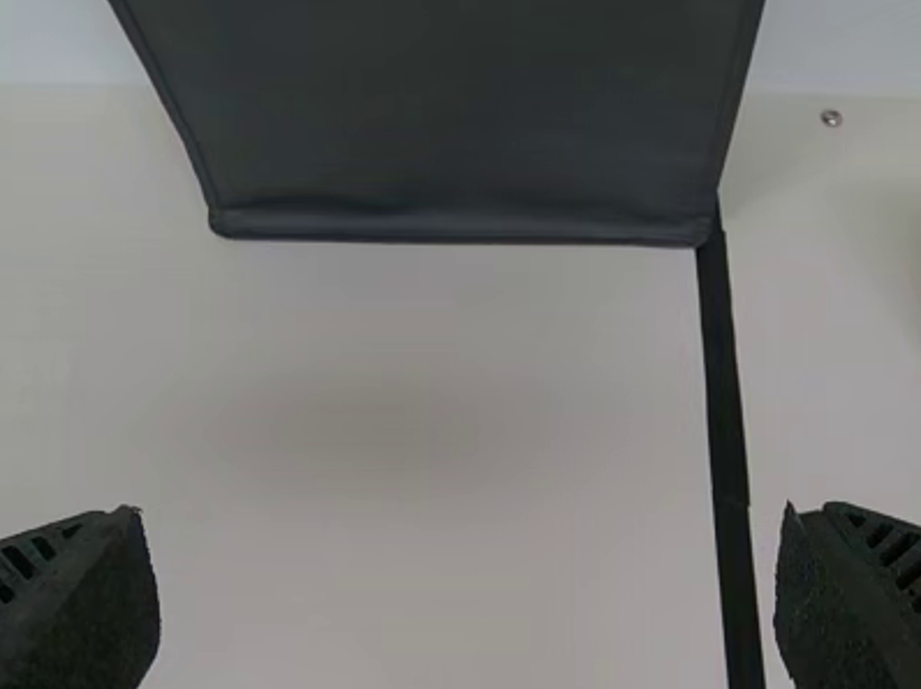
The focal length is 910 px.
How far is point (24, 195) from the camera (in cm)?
55.3
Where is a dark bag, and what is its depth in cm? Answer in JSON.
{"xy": [373, 79], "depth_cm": 44.5}
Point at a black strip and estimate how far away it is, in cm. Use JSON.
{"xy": [723, 375], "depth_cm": 50.5}
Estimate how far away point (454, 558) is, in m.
0.457
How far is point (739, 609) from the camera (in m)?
0.448
